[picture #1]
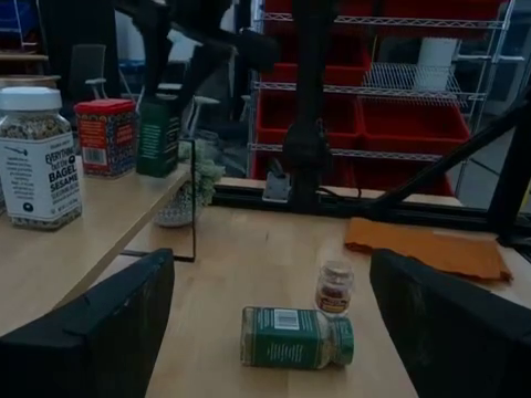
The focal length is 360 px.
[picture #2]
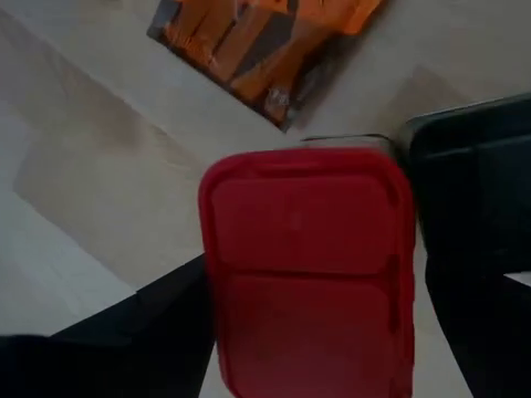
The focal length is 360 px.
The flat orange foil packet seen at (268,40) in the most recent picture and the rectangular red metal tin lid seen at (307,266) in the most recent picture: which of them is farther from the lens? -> the flat orange foil packet
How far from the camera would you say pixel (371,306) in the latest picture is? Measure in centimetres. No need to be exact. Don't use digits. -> eight centimetres
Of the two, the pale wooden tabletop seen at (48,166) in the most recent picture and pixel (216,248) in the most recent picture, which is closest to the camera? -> pixel (216,248) in the most recent picture
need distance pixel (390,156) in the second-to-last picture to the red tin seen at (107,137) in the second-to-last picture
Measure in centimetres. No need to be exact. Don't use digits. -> one hundred eighty-seven centimetres
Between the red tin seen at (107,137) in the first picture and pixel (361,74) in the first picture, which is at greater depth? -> pixel (361,74) in the first picture
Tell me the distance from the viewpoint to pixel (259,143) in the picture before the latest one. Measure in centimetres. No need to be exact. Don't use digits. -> two hundred five centimetres
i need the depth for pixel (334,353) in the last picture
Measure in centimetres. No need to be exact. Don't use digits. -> eight centimetres
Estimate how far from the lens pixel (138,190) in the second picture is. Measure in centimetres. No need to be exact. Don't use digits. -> nineteen centimetres
